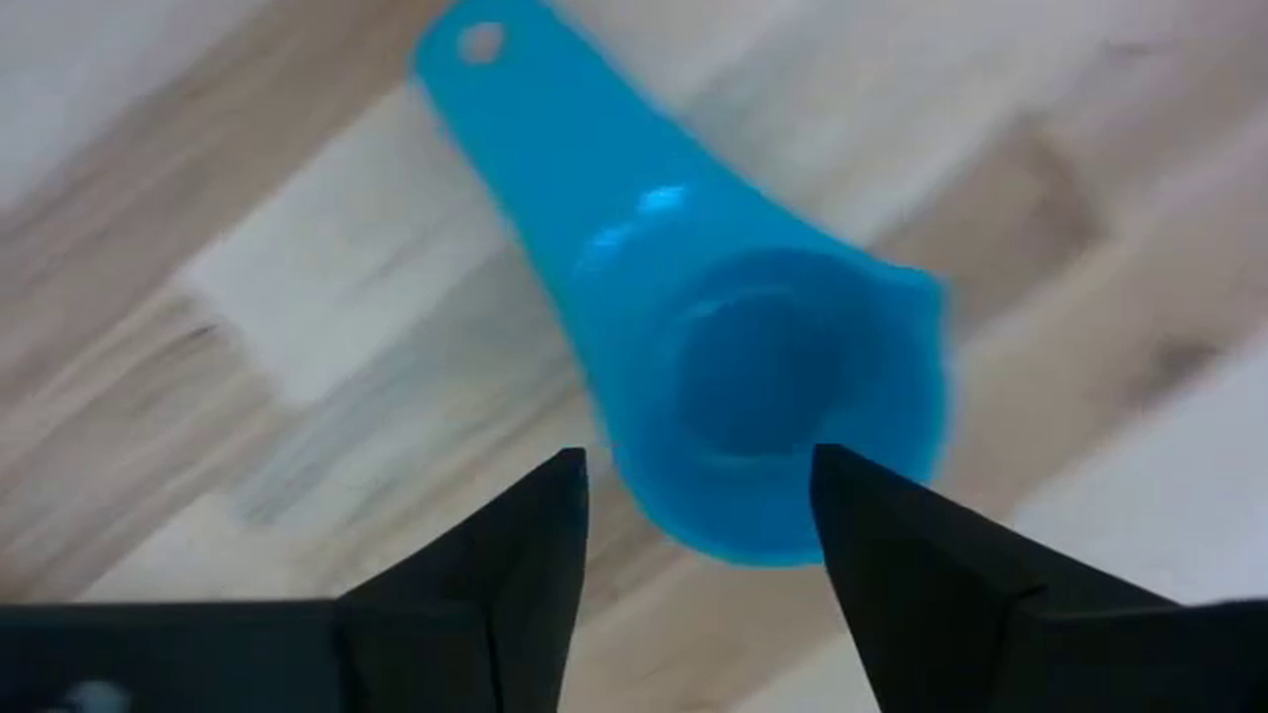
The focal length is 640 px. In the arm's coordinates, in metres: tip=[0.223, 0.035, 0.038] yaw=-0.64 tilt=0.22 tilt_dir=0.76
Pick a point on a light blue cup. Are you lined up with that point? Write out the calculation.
Light blue cup: at (759, 337)
Going straight down, the gripper lands at: (683, 436)
Error right in the picture ≈ 0.016 m
Error up in the picture ≈ 0.021 m
Picture right, in the arm's axes = (cos(yaw), sin(yaw)) = (cos(-0.64), sin(-0.64)) = (0.802, -0.597)
Picture up, in the arm's axes = (-sin(yaw), cos(yaw)) = (0.597, 0.802)
Move = error right · picture right + error up · picture up = 0.016 · (0.802, -0.597) + 0.021 · (0.597, 0.802) = (0.025, 0.007) m
New position = tip + move = (0.223, 0.035) + (0.025, 0.007) = (0.248, 0.042) m
Distance to move = √(0.025² + 0.007²) = 0.026 m
Lined up (within 0.02 m)? 0.026 ≥ 0.02, so no
